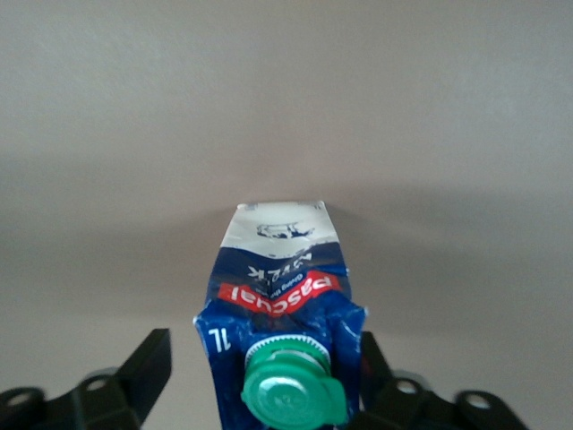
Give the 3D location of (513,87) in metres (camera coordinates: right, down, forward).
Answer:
(0.180, -0.104, 0.275)

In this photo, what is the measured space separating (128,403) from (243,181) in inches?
8.08

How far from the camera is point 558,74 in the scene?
0.896 ft

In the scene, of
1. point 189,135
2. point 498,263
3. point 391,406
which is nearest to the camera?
point 391,406

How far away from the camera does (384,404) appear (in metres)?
0.099

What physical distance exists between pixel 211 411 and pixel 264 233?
23.8 centimetres

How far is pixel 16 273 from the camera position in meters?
0.316

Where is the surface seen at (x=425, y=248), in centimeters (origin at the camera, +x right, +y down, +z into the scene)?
(12.3, 2.9, 31.0)

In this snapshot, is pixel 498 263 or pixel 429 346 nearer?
pixel 498 263

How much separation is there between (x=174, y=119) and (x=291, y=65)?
10.4 centimetres

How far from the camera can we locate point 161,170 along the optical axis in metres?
0.292

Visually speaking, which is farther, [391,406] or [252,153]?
[252,153]

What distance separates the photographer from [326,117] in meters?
0.282

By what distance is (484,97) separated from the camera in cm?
27.7

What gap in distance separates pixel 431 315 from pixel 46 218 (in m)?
0.362

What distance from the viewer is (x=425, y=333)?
0.332 meters

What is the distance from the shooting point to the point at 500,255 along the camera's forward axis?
312 mm

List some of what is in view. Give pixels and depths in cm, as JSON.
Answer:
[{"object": "round green screw cap", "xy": [288, 383], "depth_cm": 11.1}]
